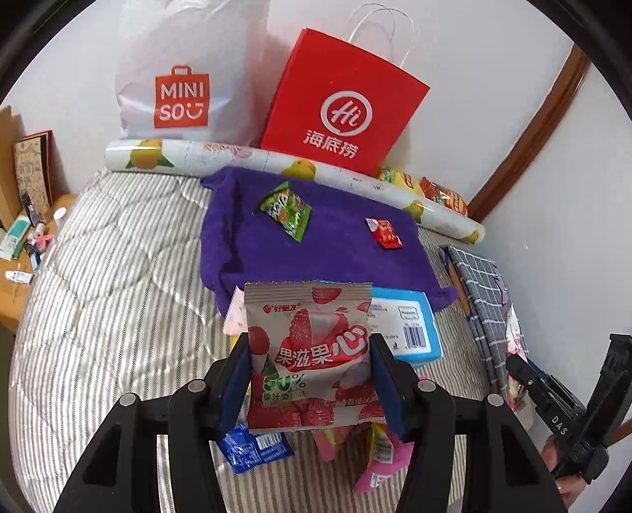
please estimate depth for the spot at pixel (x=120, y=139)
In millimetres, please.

274 millimetres.

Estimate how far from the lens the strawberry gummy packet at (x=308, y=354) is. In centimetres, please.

10.1 centimetres.

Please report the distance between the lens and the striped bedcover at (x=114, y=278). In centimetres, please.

20.6 centimetres.

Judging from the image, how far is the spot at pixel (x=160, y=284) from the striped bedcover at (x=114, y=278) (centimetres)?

6.0 centimetres.

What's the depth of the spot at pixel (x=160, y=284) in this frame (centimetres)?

23.0 centimetres.

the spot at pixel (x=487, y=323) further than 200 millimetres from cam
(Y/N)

Y.

